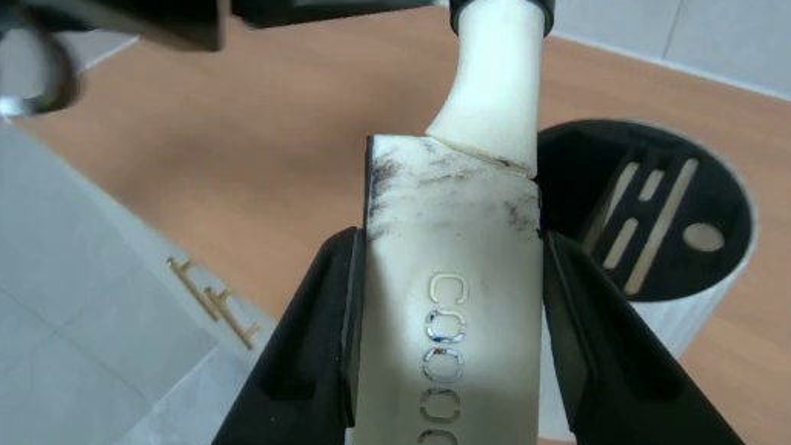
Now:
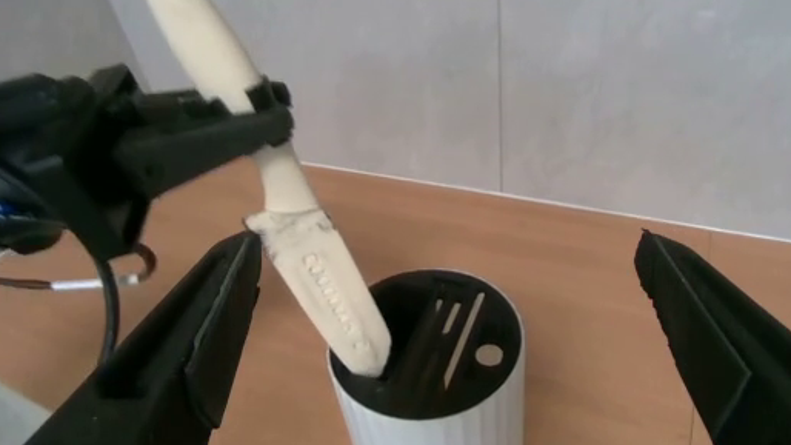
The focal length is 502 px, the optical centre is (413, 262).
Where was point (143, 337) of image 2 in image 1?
on the gripper
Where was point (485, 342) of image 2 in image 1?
[700, 220]
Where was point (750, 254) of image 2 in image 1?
out of view
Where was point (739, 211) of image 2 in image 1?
out of view
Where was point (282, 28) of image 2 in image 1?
out of view
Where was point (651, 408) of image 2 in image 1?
out of view
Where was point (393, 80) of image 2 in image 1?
out of view
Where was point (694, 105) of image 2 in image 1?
out of view
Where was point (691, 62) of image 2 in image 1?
out of view
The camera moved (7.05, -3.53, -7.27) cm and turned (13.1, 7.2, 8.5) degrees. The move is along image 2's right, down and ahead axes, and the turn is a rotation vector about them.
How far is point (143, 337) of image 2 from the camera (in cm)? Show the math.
Match in image 1: it moves with the camera, so can't triangulate
Estimated depth ≈ 8.9 cm
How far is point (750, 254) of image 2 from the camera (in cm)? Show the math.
Match in image 1: out of view, so can't triangulate
Estimated depth ≈ 67.0 cm
